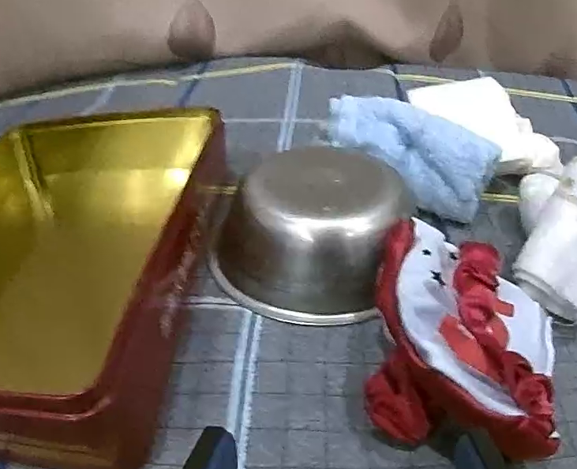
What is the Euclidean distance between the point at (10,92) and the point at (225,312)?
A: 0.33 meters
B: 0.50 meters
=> B
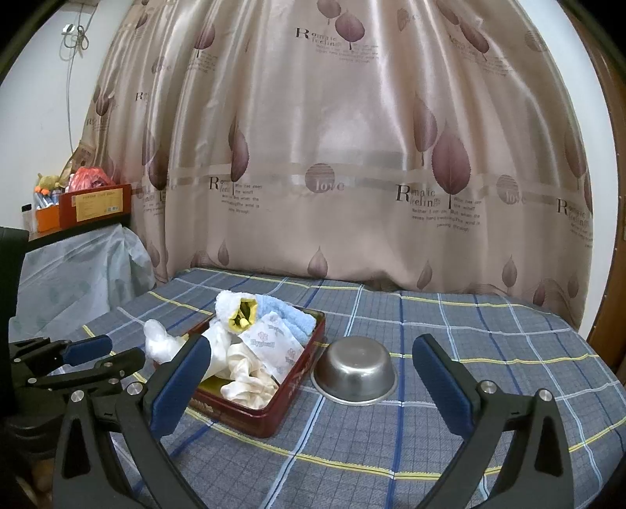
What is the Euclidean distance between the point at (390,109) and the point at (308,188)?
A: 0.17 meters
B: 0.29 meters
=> B
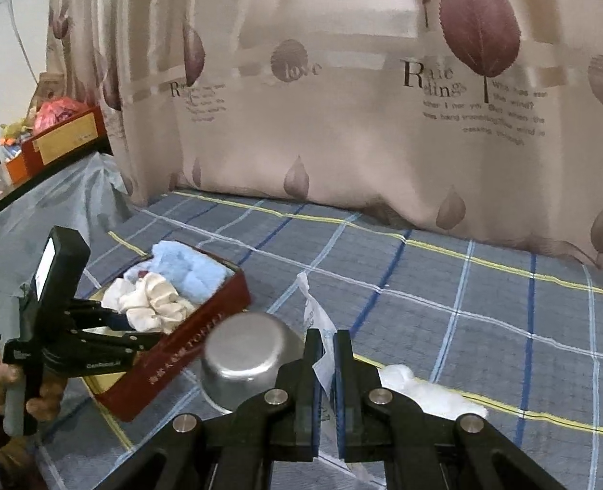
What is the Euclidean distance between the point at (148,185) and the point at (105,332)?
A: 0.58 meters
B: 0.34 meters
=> A
